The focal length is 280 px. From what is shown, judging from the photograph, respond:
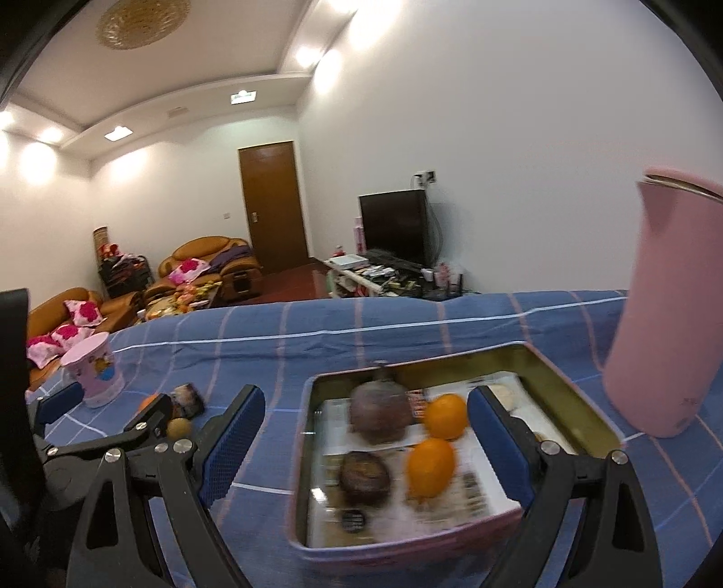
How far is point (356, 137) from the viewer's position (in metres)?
2.119

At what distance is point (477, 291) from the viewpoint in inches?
54.86

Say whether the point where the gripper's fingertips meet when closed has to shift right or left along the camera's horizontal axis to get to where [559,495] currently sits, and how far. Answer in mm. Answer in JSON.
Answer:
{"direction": "right", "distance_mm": 50}

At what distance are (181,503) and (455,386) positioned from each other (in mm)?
239

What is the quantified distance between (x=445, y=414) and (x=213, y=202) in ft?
14.408

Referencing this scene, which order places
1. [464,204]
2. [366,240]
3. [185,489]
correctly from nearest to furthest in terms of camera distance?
[185,489] < [464,204] < [366,240]

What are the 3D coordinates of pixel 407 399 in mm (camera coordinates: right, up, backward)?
(33, -66, -200)

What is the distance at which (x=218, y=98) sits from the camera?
255.9 cm

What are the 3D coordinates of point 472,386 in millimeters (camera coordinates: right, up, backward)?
(102, -70, -241)

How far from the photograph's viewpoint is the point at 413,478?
15.0cm

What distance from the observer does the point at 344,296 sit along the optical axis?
231.7 cm

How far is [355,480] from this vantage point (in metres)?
0.146

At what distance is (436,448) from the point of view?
0.157 m

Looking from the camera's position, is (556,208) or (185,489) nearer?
(185,489)

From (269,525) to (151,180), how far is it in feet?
15.435

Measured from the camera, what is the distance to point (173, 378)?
0.978ft

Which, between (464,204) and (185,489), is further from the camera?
(464,204)

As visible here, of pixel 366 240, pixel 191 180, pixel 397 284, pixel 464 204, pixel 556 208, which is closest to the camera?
pixel 556 208

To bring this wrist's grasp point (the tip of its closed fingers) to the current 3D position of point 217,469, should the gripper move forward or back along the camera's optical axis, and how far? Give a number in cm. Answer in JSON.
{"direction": "back", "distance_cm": 6.3}

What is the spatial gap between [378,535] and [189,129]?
488.0 centimetres

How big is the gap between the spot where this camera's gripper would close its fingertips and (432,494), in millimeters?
90

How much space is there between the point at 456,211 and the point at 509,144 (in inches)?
19.86

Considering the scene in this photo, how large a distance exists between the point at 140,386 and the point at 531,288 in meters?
1.331

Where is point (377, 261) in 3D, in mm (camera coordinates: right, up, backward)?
(96, 367, -2006)

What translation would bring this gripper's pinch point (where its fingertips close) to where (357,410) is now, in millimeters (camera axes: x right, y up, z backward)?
(-6, -35, -64)

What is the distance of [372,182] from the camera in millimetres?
2115

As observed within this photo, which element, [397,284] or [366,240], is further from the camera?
[366,240]
